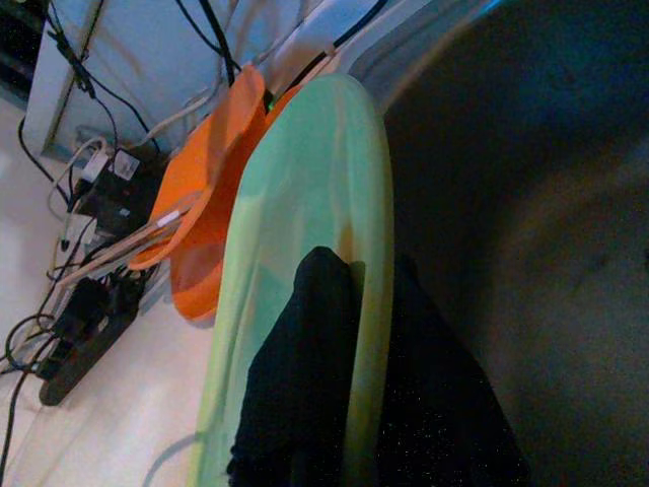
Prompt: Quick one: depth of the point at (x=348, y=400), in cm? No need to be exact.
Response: Estimated at 6cm.

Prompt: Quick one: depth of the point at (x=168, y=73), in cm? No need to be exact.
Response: Estimated at 50cm.

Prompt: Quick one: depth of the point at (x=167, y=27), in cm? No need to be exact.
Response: Estimated at 43cm.

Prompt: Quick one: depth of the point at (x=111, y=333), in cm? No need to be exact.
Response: Estimated at 52cm.

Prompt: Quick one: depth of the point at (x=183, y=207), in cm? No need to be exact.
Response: Estimated at 40cm.

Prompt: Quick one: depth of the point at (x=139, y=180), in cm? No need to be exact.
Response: Estimated at 64cm.

